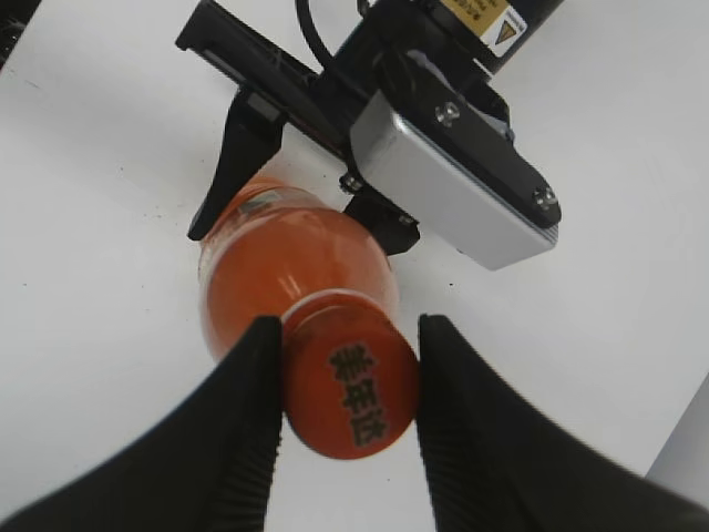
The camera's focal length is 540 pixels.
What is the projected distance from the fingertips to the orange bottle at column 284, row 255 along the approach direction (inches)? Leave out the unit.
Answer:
1.4
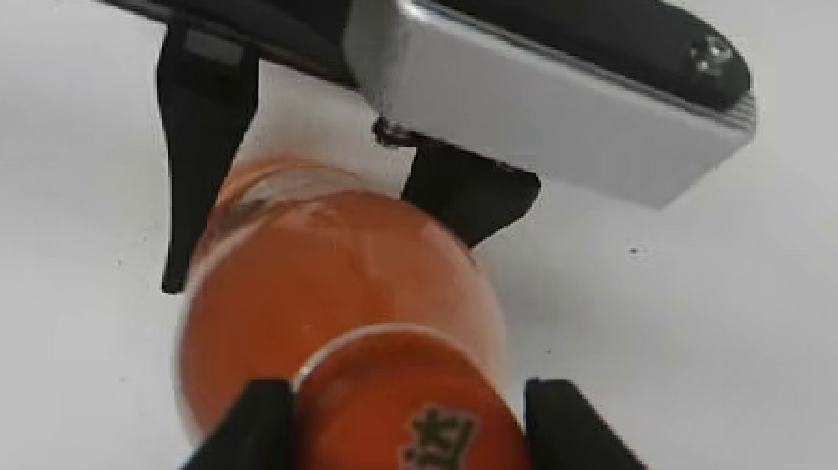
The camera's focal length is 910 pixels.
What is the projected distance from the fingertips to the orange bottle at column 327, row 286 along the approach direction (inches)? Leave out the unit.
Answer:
1.1
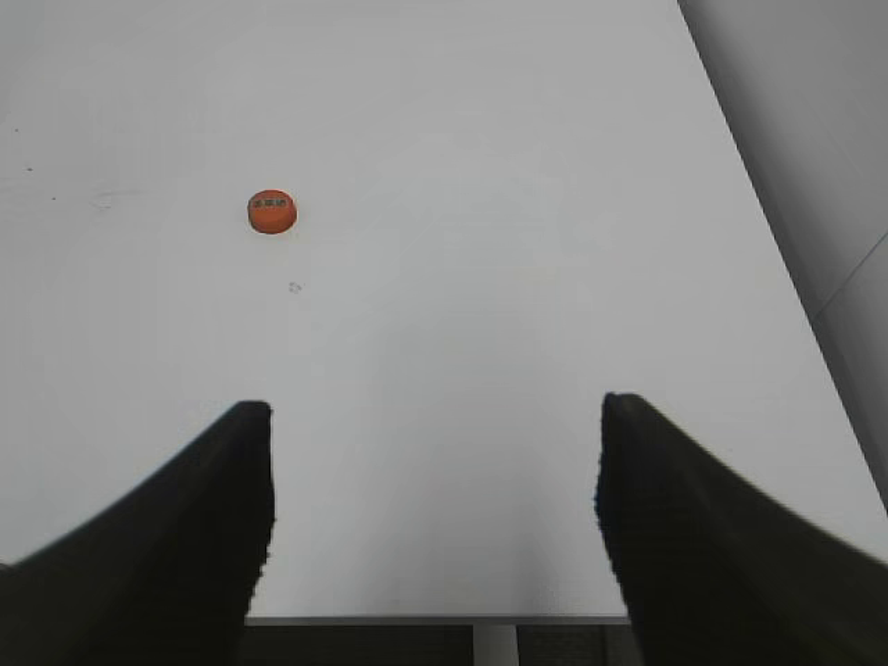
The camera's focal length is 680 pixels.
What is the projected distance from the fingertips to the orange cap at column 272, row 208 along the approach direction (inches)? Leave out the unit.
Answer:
12.2
